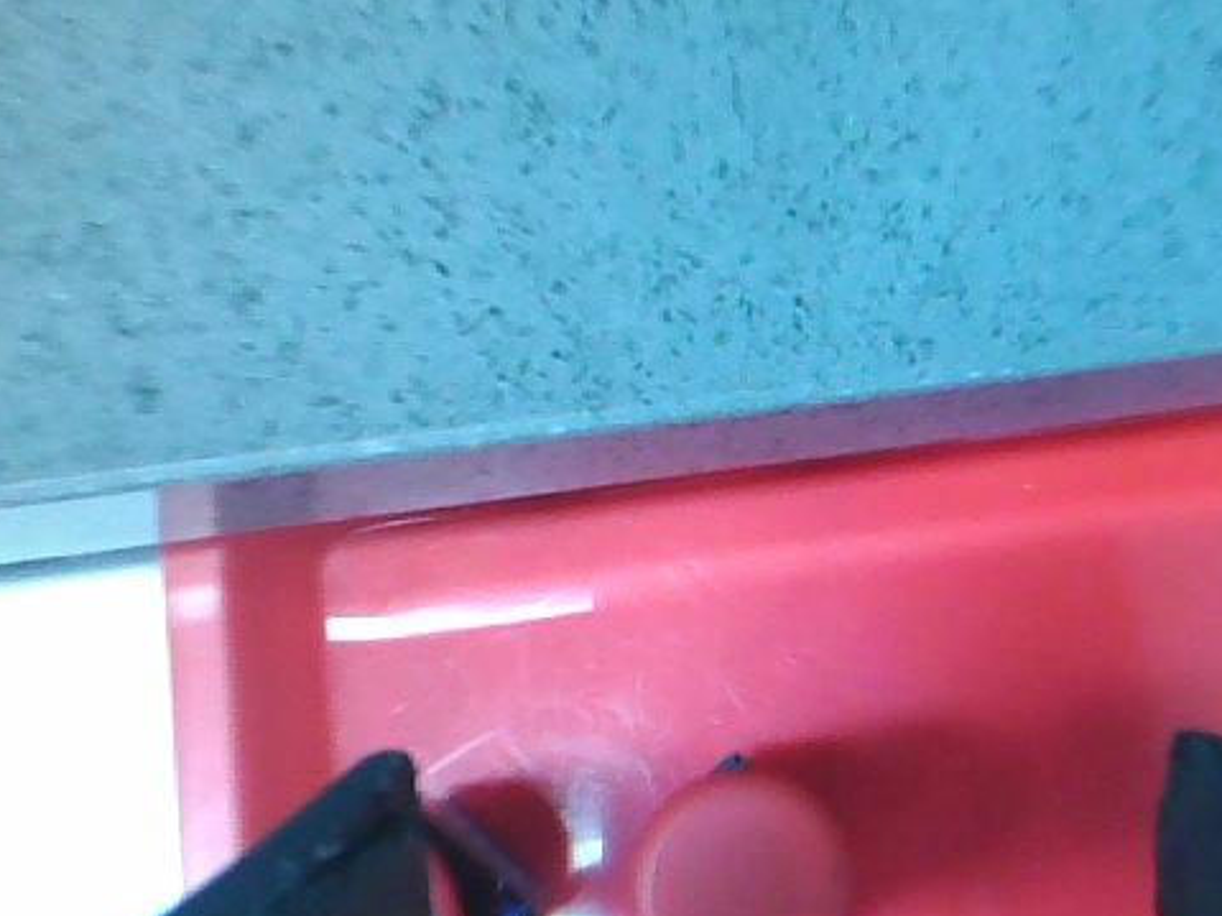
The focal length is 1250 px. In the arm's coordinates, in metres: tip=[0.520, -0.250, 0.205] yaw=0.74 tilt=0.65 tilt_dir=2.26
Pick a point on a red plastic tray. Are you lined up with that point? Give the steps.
Red plastic tray: pixel (968, 641)
Where the gripper would land if lowered straight down: (796, 853)
Gap right in the image ~ 0.042 m
Gap up in the image ~ 0.048 m
Image right, in the arm's axes = (cos(yaw), sin(yaw)) = (cos(0.74), sin(0.74)) = (0.738, 0.674)
Image up, in the arm's axes = (-sin(yaw), cos(yaw)) = (-0.674, 0.738)
Move = gap right * image right + gap up * image up = 0.042 * (0.738, 0.674) + 0.048 * (-0.674, 0.738) = (-0.001, 0.064) m
Target = tip + move = (0.520, -0.250) + (-0.001, 0.064) = (0.519, -0.186) m
Distance to move = sqrt((-0.001)**2 + 0.064**2) = 0.064 m
Lined up (within 0.02 m)? 0.064 >= 0.02, so no
